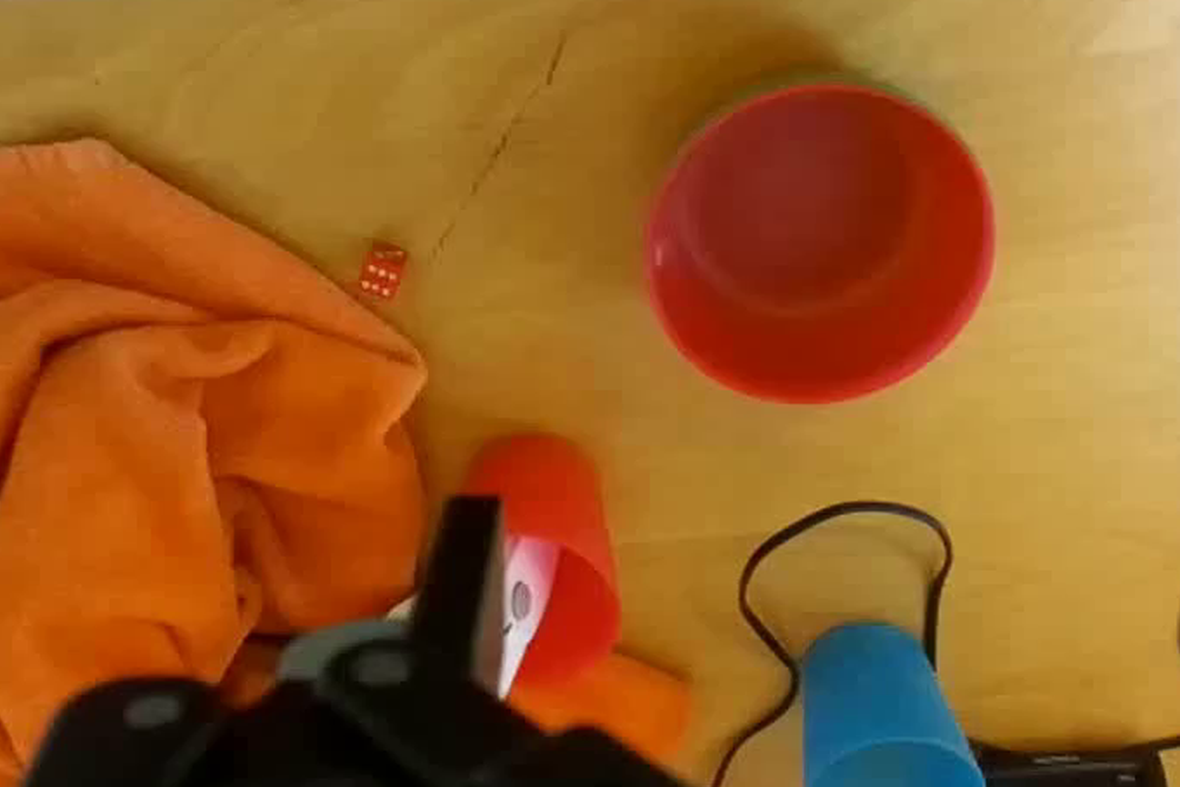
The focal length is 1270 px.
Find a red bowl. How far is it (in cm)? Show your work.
Pixel: (822, 227)
Opposite edges: (647, 243), (991, 243)
Span in the image = 991 - 647 = 344 px
True span: about 12.0 cm
Depth = focal length * true span / span in the image = 1270 * 12.0 / 344 = 44.3 cm
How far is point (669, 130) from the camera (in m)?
0.46
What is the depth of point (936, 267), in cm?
46.3
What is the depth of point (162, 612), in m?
0.48
